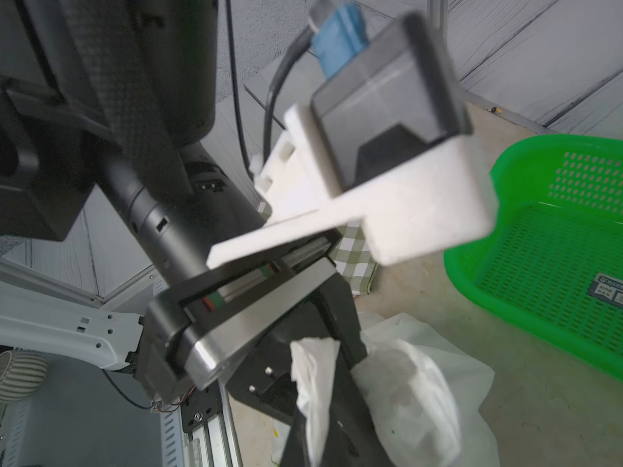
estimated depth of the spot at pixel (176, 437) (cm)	42.4
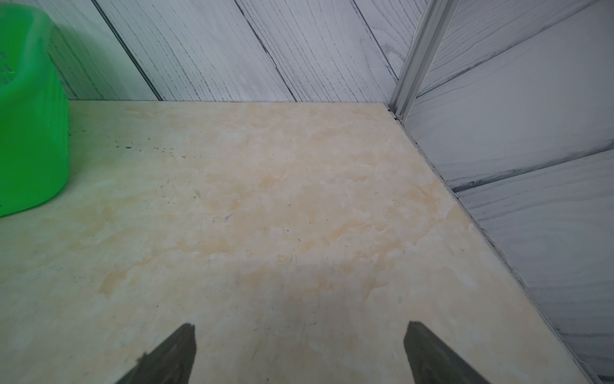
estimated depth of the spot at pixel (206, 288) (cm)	17.0
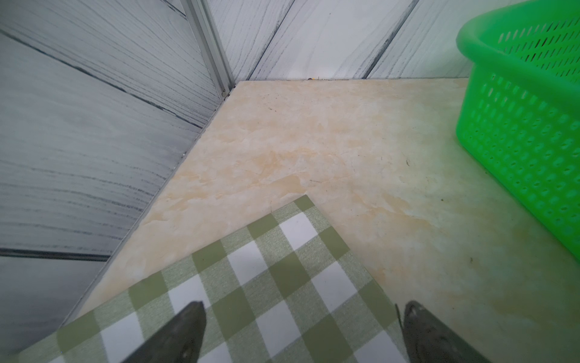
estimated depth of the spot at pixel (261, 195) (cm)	21.5
